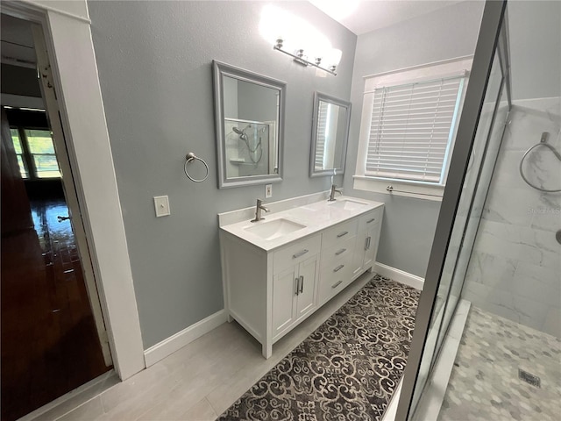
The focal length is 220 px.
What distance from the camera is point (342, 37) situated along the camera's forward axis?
83.7 inches

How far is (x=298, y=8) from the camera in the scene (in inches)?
67.2

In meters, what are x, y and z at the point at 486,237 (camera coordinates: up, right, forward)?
(-0.22, 1.67, 1.82)

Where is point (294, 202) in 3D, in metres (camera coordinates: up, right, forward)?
(0.08, 0.14, 2.14)

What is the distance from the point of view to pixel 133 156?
1.18 m

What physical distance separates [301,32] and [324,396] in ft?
8.21

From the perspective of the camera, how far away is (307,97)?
6.51ft

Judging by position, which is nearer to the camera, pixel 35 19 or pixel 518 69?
pixel 35 19

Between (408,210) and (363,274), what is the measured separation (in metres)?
0.84

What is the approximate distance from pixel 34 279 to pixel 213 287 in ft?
6.97

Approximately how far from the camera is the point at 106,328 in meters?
1.31

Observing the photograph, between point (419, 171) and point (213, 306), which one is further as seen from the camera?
point (419, 171)

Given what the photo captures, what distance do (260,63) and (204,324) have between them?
1941 millimetres

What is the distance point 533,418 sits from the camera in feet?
3.83

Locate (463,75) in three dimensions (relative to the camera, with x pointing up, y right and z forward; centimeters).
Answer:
(107, 145, 179)

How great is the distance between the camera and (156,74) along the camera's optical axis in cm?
118

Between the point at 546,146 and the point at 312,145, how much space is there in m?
1.64

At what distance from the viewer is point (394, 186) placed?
2.28 m

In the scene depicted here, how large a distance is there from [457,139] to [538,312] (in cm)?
206

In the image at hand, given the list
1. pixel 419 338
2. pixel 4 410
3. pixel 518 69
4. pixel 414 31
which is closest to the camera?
pixel 419 338

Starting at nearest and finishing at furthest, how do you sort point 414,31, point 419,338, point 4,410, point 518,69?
point 419,338 → point 4,410 → point 518,69 → point 414,31

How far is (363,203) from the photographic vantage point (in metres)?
2.40

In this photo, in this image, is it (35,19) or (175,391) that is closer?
(35,19)
